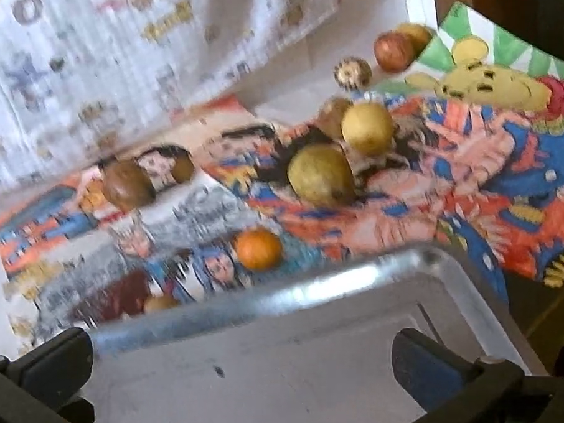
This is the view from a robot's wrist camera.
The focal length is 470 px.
> Pick the nearer of the metal tray and the orange fruit seen at (259, 247).
metal tray
> Hey, how wide's the orange fruit seen at (259, 247)? I need it in cm.
3.6
> The large brown oval fruit seen at (321, 177): how wide? I need it in cm.
5.6
> What's the z-distance of the large brown oval fruit seen at (321, 177) from the camera? I need it in cm.
38.8
